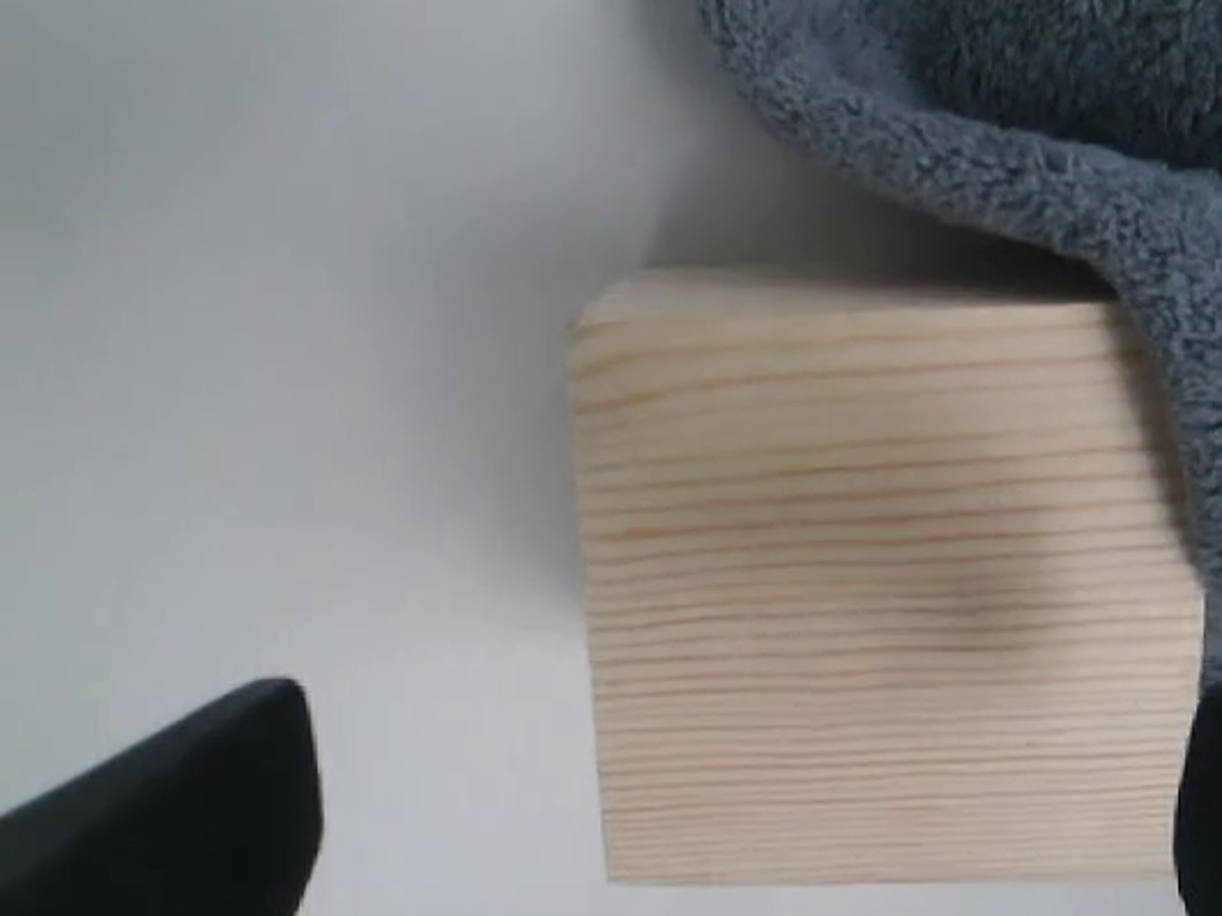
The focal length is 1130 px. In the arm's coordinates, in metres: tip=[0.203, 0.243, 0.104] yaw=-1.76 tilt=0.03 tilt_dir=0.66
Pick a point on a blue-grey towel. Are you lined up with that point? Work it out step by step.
Blue-grey towel: pixel (1195, 185)
Spot straight below the gripper: (749, 681)
Offset right in the picture ≈ 0.052 m
Offset up in the picture ≈ 0.064 m
Picture right, in the arm's axes = (cos(yaw), sin(yaw)) = (cos(-1.76), sin(-1.76)) = (-0.188, -0.982)
Picture up, in the arm's axes = (-sin(yaw), cos(yaw)) = (0.982, -0.188)
Move = offset right × picture right + offset up × picture up = 0.052 × (-0.188, -0.982) + 0.064 × (0.982, -0.188) = (0.053, -0.063) m
Goal = tip + move = (0.203, 0.243) + (0.053, -0.063) = (0.256, 0.180) m
Distance to move = √(0.053² + (-0.063)²) = 0.082 m
Lined up (within 0.02 m)? 0.082 ≥ 0.02, so no
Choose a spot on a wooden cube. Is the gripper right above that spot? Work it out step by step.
Wooden cube: pixel (887, 606)
Spot straight below the gripper: (749, 681)
Offset right in the picture ≈ 0.018 m
Offset up in the picture ≈ 0.012 m
Picture right, in the arm's axes = (cos(yaw), sin(yaw)) = (cos(-1.76), sin(-1.76)) = (-0.188, -0.982)
Picture up, in the arm's axes = (-sin(yaw), cos(yaw)) = (0.982, -0.188)
Move = offset right × picture right + offset up × picture up = 0.018 × (-0.188, -0.982) + 0.012 × (0.982, -0.188) = (0.008, -0.020) m
Goal = tip + move = (0.203, 0.243) + (0.008, -0.020) = (0.211, 0.223) m
Distance to move = √(0.008² + (-0.020)²) = 0.022 m
Lined up (within 0.02 m)? 0.022 ≥ 0.02, so no
